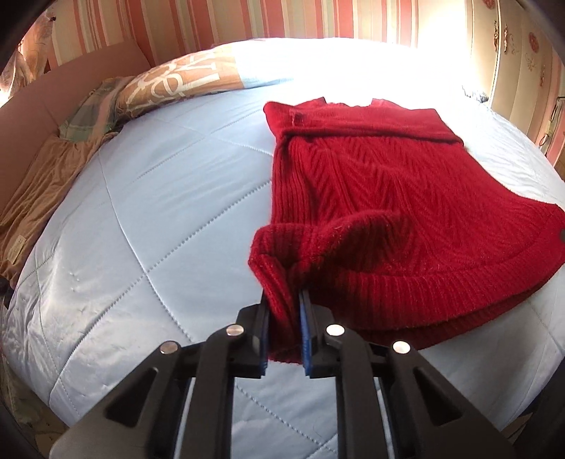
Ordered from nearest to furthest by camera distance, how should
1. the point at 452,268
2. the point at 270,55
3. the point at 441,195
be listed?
the point at 452,268 < the point at 441,195 < the point at 270,55

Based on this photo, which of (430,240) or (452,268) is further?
(430,240)

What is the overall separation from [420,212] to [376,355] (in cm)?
20.0

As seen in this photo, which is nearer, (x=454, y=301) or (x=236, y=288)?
(x=454, y=301)

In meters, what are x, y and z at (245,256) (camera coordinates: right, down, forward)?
(-0.036, 0.024, 0.209)

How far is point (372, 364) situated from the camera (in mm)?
62

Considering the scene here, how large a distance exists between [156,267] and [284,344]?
0.587 feet

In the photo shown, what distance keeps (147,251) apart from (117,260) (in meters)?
0.052

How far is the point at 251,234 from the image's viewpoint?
0.737ft

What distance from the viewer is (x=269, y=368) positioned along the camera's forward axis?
0.147 m

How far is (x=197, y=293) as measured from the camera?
0.186 m

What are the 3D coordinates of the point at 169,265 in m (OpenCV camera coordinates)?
(-0.121, 0.036, 0.207)

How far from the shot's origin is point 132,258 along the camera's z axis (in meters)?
0.216

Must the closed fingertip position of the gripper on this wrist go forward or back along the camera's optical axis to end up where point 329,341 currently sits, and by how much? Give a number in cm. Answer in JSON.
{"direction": "back", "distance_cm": 6.0}

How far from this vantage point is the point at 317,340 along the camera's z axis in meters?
0.072

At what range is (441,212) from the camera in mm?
208

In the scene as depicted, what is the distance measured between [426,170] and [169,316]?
378mm

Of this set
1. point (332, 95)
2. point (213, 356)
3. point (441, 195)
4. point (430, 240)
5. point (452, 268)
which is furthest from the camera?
point (332, 95)

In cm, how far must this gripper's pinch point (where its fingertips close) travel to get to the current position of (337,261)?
3.9

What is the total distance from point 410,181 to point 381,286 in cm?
17.8

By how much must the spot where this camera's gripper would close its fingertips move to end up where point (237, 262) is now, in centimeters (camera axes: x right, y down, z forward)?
(-4.4, -0.5, 7.5)

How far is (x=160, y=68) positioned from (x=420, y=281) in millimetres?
1037

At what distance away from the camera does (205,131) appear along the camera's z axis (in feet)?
1.412

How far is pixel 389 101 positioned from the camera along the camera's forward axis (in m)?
0.426

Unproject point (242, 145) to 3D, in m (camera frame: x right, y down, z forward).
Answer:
(-0.071, -0.152, 0.359)

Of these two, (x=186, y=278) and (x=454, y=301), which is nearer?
(x=454, y=301)

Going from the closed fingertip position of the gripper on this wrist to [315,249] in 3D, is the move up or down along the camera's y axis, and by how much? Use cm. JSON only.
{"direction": "up", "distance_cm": 2.4}
